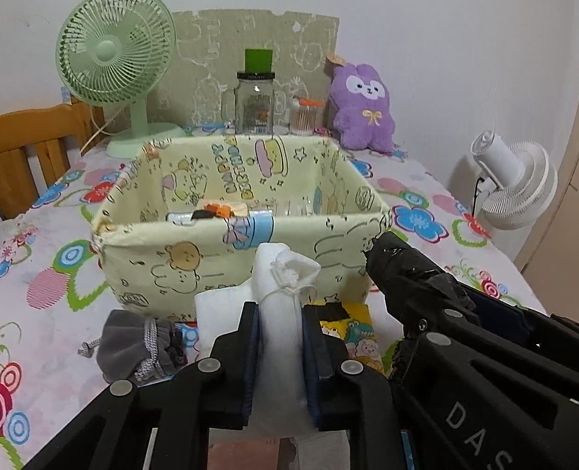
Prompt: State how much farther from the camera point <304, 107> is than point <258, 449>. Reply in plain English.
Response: The offset in depth of point <304, 107> relative to point <258, 449> is 41.5 centimeters.

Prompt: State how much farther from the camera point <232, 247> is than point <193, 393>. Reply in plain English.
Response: The offset in depth of point <232, 247> relative to point <193, 393> is 10.4 centimeters.

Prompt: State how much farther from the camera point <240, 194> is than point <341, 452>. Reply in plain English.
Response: The offset in depth of point <240, 194> relative to point <341, 452> is 17.2 centimeters.

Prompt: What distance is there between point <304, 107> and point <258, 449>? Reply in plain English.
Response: The vector from point <304, 107> to point <258, 449> has a length of 57.3 centimeters.

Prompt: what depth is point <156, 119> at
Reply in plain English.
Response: The range from the camera to point <156, 119> is 60.0 centimeters.

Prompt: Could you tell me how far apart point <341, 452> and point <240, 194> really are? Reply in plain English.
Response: The 3D distance between point <341, 452> and point <240, 194> comes to 26.0 centimeters.

